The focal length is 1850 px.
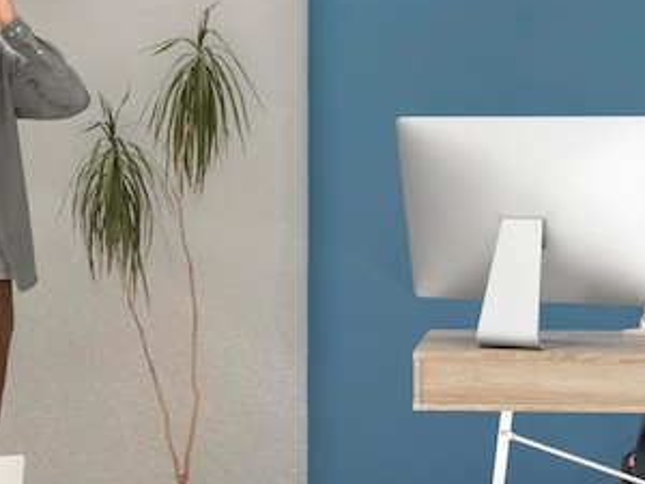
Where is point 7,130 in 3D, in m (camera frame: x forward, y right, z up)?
(4.49, -0.76, 0.27)

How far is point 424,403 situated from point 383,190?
1.59 metres

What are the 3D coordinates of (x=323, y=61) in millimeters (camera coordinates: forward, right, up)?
(5433, 3, 529)

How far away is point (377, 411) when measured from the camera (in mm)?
5475

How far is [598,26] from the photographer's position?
543 centimetres

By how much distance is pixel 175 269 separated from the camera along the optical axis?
18.2 feet

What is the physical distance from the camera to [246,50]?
5537mm

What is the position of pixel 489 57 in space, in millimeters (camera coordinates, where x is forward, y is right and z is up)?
(5443, 490, 543)

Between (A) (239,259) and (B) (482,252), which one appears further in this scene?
(A) (239,259)

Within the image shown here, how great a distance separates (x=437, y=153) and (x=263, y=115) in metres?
1.52

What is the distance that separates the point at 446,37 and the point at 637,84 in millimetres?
579

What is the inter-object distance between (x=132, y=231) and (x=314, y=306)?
669mm

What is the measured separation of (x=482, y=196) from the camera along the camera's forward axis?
4.08 metres

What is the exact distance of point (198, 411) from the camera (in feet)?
18.3

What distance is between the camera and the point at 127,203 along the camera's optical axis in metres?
5.09

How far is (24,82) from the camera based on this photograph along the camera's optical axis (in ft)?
15.0

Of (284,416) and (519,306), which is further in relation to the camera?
(284,416)

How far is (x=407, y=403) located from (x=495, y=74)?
1.00 meters

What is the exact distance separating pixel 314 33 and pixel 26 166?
95cm

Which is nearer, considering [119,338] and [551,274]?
[551,274]

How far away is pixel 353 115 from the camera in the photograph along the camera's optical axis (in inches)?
214
